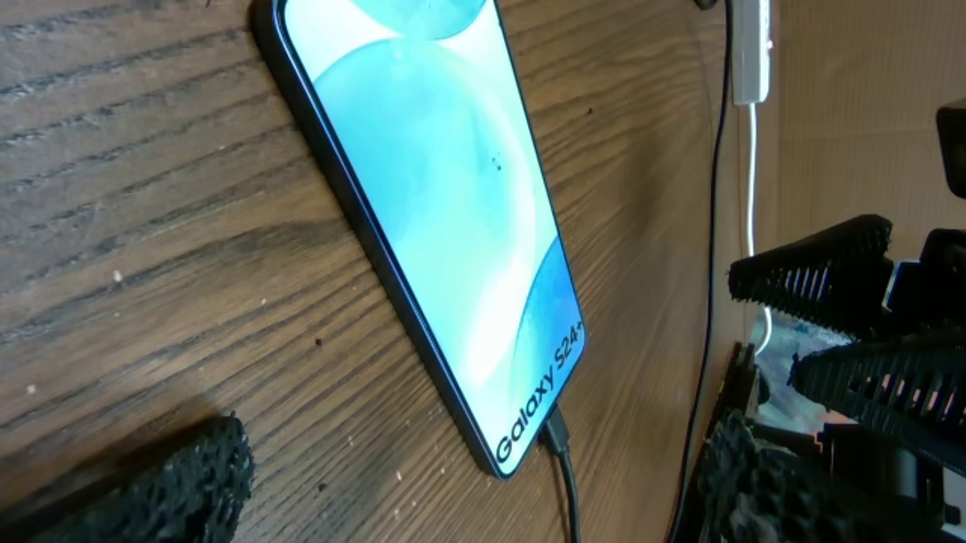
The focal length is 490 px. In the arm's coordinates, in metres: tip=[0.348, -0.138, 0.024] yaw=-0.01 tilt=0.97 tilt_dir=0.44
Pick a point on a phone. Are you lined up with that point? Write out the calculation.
Phone: at (390, 68)
Going straight down, the gripper lands at: (348, 400)
Error right in the picture ~ 0.006 m
Error up in the picture ~ 0.078 m
Picture right, in the arm's axes = (cos(yaw), sin(yaw)) = (cos(-0.01), sin(-0.01)) = (1.000, -0.010)
Picture up, in the arm's axes = (-sin(yaw), cos(yaw)) = (0.010, 1.000)
Move = error right * picture right + error up * picture up = 0.006 * (1.000, -0.010) + 0.078 * (0.010, 1.000) = (0.007, 0.078) m
New position = tip + move = (0.348, -0.138) + (0.007, 0.078) = (0.355, -0.060) m
Distance to move = sqrt(0.007**2 + 0.078**2) = 0.078 m
Lined up (within 0.02 m)? 0.078 >= 0.02, so no
